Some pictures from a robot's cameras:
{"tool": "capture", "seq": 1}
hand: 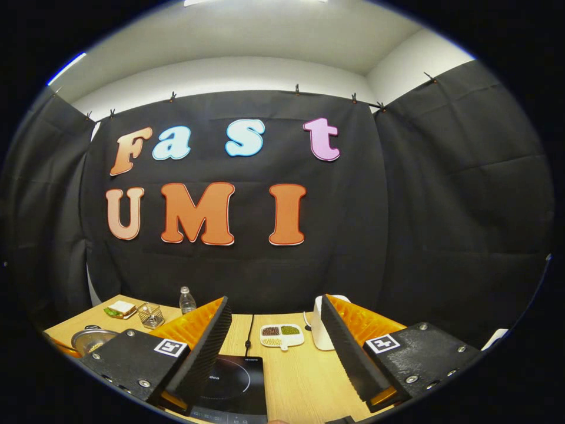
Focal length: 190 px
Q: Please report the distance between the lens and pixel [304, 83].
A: Approximately 134.9 cm.
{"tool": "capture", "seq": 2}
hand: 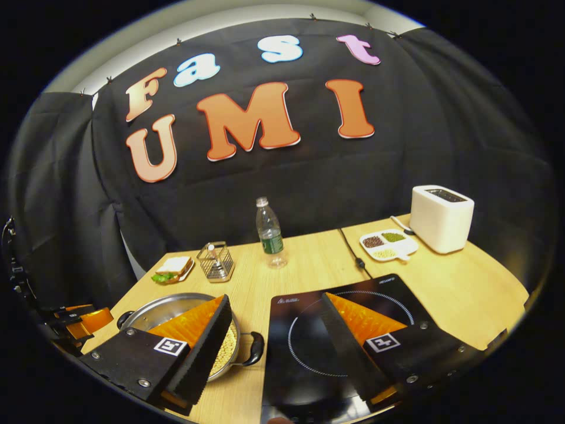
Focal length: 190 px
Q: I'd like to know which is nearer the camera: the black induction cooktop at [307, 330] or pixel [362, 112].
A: The black induction cooktop at [307, 330].
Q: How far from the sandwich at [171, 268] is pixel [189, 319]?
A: Approximately 59.0 cm.
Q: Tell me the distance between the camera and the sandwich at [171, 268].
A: Approximately 56.2 cm.
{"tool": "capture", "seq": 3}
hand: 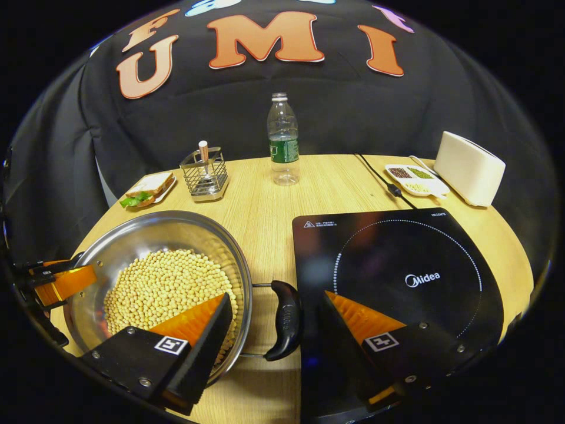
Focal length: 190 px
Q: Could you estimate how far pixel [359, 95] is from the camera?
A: Approximately 49.2 cm.
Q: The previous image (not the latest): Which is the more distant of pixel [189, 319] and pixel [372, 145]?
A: Pixel [372, 145].
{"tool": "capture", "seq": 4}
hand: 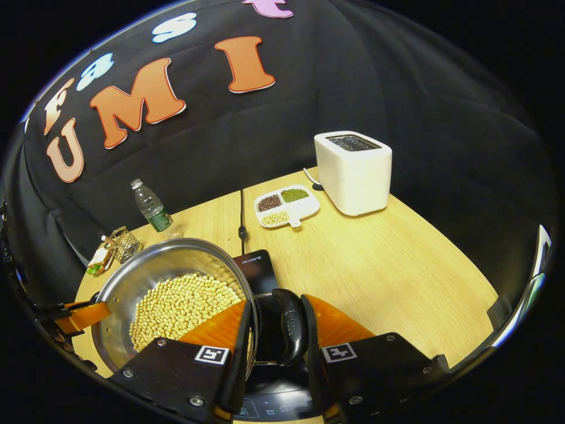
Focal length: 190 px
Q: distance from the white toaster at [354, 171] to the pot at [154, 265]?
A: Approximately 39.9 cm.
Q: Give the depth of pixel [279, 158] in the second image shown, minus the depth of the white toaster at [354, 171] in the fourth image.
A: 38.1 cm.
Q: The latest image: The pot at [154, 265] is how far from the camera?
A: Approximately 24.3 cm.
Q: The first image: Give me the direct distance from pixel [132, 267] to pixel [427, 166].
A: Approximately 164.8 cm.
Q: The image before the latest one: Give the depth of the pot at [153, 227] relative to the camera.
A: Approximately 23.9 cm.
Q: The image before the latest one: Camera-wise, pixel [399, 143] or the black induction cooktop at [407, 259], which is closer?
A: The black induction cooktop at [407, 259].
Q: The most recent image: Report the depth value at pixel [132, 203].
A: Approximately 60.3 cm.
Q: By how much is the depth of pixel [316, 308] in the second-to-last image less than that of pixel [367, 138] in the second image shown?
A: 53.5 cm.
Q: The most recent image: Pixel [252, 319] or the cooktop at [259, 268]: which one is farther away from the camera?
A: The cooktop at [259, 268].
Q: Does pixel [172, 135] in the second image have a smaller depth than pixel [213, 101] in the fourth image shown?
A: No.
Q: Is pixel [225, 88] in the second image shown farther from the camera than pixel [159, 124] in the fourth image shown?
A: Yes.
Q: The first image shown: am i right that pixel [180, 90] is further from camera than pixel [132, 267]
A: Yes.
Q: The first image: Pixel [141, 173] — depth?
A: Approximately 78.3 cm.
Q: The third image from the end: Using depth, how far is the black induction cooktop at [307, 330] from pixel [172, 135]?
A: Approximately 88.5 cm.
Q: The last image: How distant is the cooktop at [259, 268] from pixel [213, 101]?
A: Approximately 61.2 cm.
